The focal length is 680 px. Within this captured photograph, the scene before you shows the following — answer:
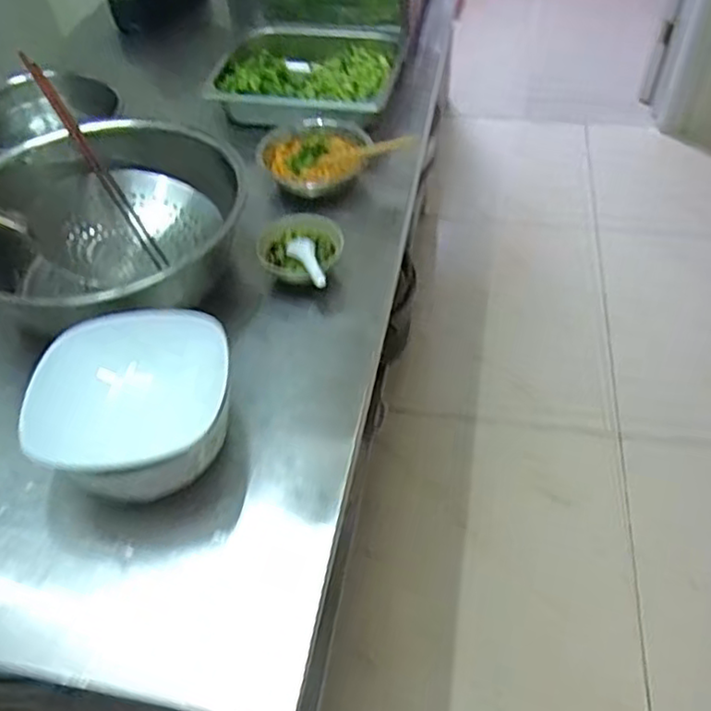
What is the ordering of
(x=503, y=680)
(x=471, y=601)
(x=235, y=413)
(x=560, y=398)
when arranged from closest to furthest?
1. (x=235, y=413)
2. (x=503, y=680)
3. (x=471, y=601)
4. (x=560, y=398)

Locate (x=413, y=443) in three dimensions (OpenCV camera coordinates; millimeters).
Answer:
(138, 212, 1624)

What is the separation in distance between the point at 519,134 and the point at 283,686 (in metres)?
2.38

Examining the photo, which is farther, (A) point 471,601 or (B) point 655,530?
(B) point 655,530

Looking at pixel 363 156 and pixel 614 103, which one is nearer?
pixel 363 156

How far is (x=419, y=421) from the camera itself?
1684 mm

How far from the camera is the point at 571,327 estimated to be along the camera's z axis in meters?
1.86

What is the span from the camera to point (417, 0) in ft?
4.21

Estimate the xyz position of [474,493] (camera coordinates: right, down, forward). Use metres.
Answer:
(0.269, 0.313, 1.533)

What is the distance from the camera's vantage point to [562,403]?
169.2 cm

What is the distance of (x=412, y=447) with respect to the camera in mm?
1618

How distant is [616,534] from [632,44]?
6.288 ft

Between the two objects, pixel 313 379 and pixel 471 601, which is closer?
pixel 313 379

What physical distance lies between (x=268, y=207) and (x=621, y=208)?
5.058 ft

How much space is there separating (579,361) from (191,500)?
1.32 m

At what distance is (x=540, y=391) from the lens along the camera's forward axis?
1739mm

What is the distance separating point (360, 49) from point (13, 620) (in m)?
1.10

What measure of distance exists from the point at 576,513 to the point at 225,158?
1037mm

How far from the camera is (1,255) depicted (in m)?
0.87

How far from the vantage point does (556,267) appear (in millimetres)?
2003

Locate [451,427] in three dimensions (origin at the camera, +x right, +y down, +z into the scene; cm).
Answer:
(23.8, 17.9, 166.8)

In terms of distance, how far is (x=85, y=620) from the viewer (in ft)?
2.05

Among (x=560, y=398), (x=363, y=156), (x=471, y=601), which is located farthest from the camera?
(x=560, y=398)
